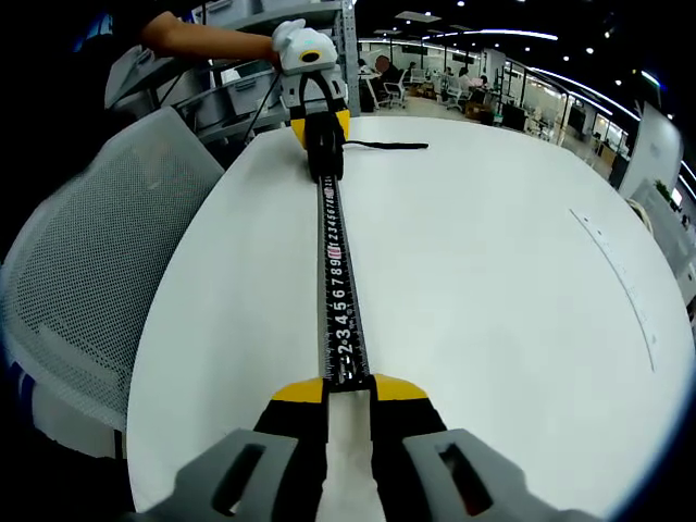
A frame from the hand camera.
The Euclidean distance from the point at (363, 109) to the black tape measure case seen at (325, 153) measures 423.6 cm.
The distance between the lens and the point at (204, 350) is 14.0 cm.
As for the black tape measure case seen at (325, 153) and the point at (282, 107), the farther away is the point at (282, 107).
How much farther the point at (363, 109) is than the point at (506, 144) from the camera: 303.1 cm.
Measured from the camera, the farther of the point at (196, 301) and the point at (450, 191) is the point at (450, 191).
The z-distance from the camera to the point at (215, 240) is 22.1 cm.
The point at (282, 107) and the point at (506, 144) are 105.0 cm apart.
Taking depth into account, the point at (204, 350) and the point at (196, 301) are 5.2 cm apart.
